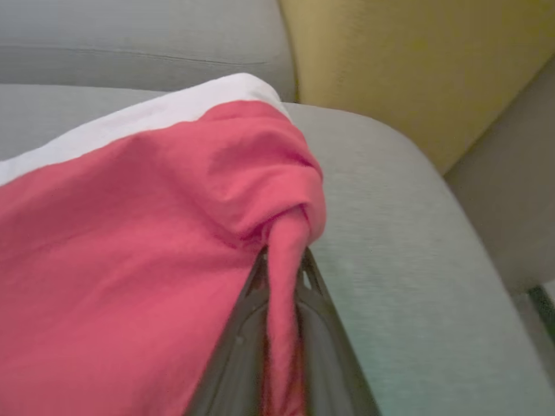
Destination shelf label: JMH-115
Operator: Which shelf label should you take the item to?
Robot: The item should go to the shelf labelled JMH-115.
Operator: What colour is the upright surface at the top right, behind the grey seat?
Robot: Mustard yellow
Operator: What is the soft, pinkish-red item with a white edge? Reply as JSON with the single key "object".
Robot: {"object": "piece of fabric"}
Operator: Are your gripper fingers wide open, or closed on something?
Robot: Closed on something
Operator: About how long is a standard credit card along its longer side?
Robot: About 8.6 cm
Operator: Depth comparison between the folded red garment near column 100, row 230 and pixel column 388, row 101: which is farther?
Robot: Pixel column 388, row 101 is the more distant one.
